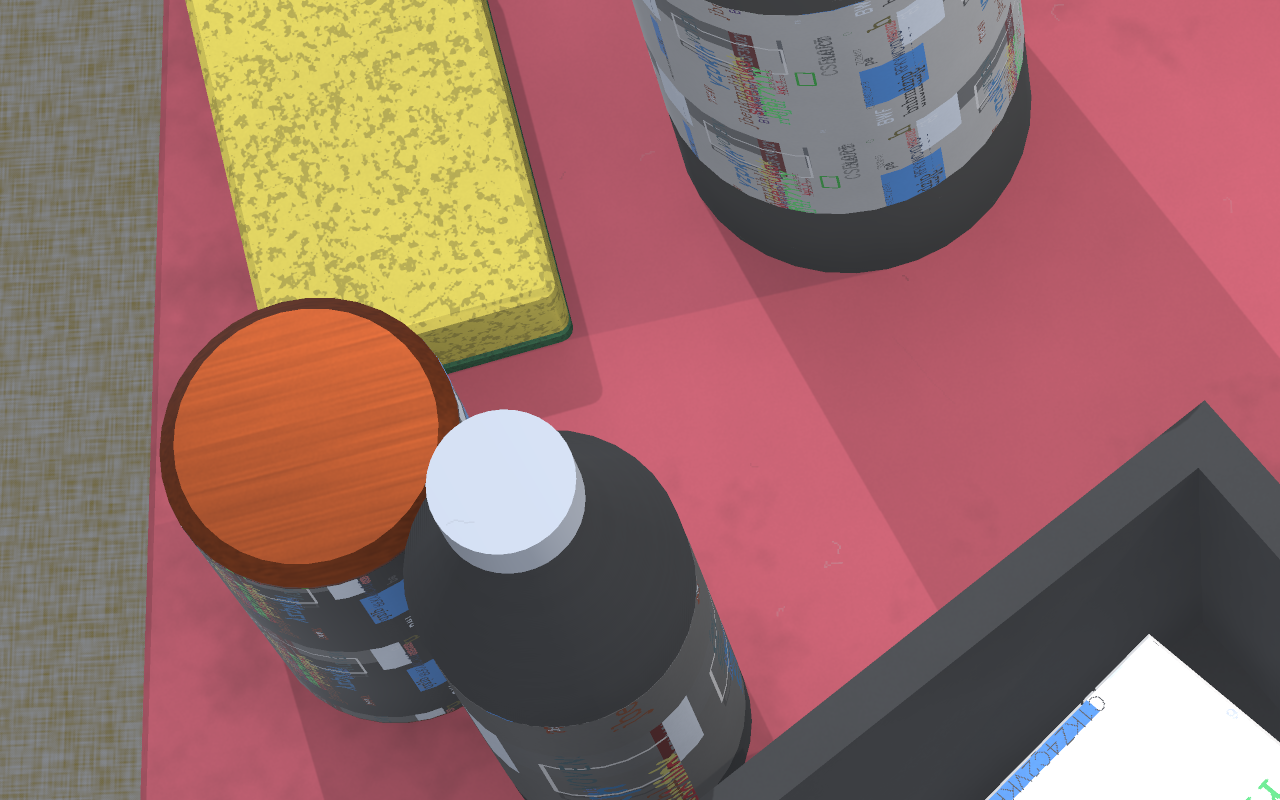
what is distance of the can near <317, 491> to the camera
(in centimeters) Answer in JSON. -> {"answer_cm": 94.0}
How much is the distance from the bottle near <573, 616> to pixel <234, 552>, in centimeters? Answer in JSON. -> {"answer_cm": 8.8}
Work out how far pixel <139, 529> is from the camera's viewpoint. (in centimeters) Answer in JSON. -> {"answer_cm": 195.7}
So how far away from us is the bottle near <573, 616> in this picture, in centimeters? Answer in JSON. -> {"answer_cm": 89.1}
Work out whether pixel <1201, 776> or pixel <849, 265> is the more distant one. Answer in JSON. -> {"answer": "pixel <849, 265>"}
What's the depth to pixel <685, 137>, in centimeters? Answer in JSON. -> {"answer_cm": 104.0}
If I'm looking through this camera, how far away is pixel <1226, 39>, in centimeters? Answer in JSON. -> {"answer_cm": 107.9}
